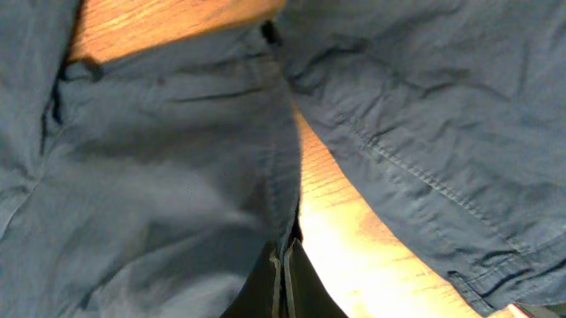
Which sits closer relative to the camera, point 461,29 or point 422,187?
point 461,29

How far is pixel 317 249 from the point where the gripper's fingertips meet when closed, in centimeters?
20.1

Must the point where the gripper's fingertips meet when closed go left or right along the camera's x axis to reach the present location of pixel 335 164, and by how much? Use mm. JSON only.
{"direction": "right", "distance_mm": 53}

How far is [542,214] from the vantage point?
0.227 meters

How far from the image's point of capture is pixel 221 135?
279mm

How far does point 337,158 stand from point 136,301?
0.809 ft

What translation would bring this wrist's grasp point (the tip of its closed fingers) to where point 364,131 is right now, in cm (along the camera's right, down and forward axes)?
(7.5, -5.8, 15.9)

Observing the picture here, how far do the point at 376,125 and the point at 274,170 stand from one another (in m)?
0.102

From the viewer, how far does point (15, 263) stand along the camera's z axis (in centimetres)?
31.1

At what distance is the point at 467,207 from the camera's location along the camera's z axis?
9.64 inches

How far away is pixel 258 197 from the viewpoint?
28.1cm

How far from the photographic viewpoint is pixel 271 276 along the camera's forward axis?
0.225ft

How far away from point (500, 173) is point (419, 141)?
68 millimetres

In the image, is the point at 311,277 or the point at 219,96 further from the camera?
the point at 219,96

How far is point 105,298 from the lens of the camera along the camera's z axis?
0.297 m

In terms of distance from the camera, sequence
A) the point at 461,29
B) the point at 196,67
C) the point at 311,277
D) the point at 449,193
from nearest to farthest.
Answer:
the point at 311,277 < the point at 461,29 < the point at 449,193 < the point at 196,67

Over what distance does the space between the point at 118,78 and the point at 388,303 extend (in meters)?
0.350

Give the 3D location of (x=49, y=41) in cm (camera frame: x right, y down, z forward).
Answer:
(-22.9, -11.6, 28.2)

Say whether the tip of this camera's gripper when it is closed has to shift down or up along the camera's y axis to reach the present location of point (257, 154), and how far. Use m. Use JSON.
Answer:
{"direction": "up", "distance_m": 0.038}

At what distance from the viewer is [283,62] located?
0.259m

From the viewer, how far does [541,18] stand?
0.654ft

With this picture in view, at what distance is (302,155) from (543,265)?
21.9cm

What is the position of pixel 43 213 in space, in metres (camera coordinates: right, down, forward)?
(-0.255, 0.060, 0.307)

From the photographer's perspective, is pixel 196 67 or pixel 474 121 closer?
pixel 474 121

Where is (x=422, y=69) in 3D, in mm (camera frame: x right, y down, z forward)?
(114, -71, 230)

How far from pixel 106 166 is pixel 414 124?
297 mm

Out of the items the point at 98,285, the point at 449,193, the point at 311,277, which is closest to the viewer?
the point at 311,277
